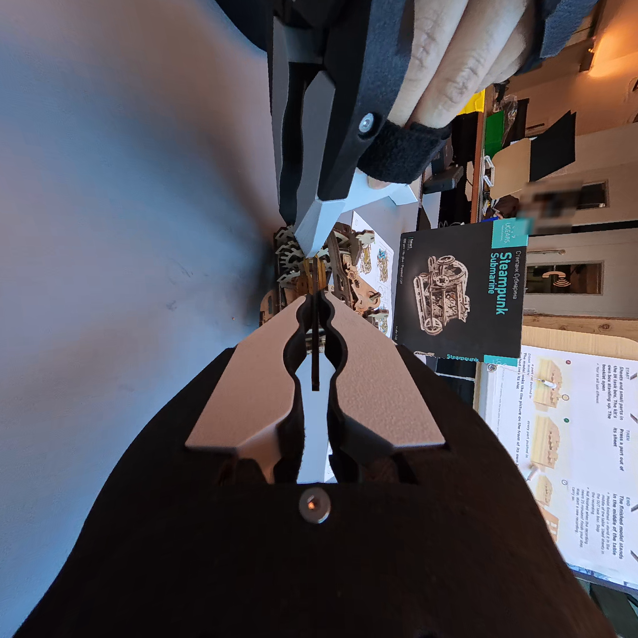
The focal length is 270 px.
Question: Give me the depth of the point at (162, 134). In centimeters, please.
Answer: 14 centimetres

Question: The point at (53, 228) or the point at (159, 159), farther from camera?
Answer: The point at (159, 159)

Question: Which is nearest the camera out of the point at (534, 101) and the point at (215, 435)?
Answer: The point at (215, 435)

Question: distance camera the point at (254, 386)
In centimeters, please.
Answer: 8 centimetres

Question: How far does the point at (226, 341) lie from the point of view of this shot? In centimeters, please.
Answer: 18 centimetres

Question: What distance is there between the point at (159, 159) and the point at (534, 101)? In centimeters, please.
Answer: 668 centimetres

Question: Straight-line distance, the point at (215, 435) to the point at (162, 134)? In centimeters, please.
Answer: 15 centimetres

